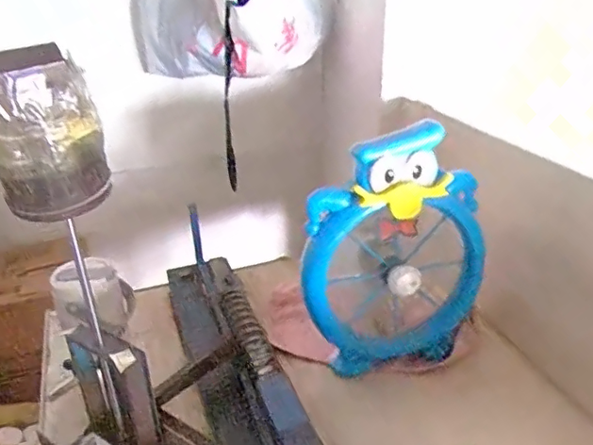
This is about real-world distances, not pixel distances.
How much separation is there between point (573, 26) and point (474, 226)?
0.920 meters

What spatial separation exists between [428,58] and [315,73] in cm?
22.0

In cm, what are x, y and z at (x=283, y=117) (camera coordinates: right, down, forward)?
(-2.9, -22.5, 121.4)

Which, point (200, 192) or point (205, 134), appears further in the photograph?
point (200, 192)

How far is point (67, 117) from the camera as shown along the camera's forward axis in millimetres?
286

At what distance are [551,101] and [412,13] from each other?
65.6 centimetres

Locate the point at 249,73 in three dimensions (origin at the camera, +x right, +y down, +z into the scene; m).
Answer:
(-0.083, -0.263, 0.994)

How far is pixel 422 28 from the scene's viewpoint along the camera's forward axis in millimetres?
1046

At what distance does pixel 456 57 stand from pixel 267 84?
412mm

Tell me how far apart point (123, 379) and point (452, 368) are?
1.559 ft

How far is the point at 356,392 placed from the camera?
75.0 cm

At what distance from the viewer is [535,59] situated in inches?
53.80

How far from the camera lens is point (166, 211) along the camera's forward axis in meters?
1.410

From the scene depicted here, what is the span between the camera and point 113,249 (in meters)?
1.501

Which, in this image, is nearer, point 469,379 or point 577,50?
point 469,379

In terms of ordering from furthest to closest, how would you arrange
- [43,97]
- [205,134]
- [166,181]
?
1. [166,181]
2. [205,134]
3. [43,97]

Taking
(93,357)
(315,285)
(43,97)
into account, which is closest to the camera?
(43,97)

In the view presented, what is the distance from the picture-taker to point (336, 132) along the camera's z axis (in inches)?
52.02

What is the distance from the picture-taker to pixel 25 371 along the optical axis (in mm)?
1161

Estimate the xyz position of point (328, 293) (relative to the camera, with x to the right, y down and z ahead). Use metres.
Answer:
(0.039, 0.087, 0.700)

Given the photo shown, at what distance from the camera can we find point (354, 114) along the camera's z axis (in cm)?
128.8

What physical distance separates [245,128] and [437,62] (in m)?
0.411

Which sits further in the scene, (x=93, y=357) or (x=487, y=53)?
(x=487, y=53)
